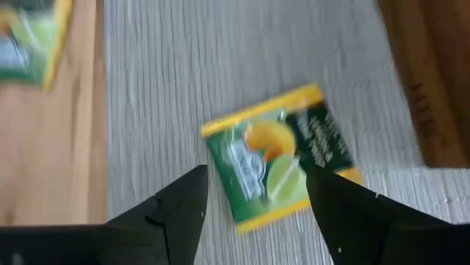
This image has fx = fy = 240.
* **alignment offset from the gripper's centerline to the wooden tray @ column 53, row 121:** 0.13 metres left, 0.01 metres up
* **TCP delta to the yellow-green packet @ column 280, row 137:** 0.01 metres right, 0.01 metres up, 0.03 metres forward
* **the wooden tray @ column 53, row 121 along-axis offset from the gripper tips:** 0.04 metres
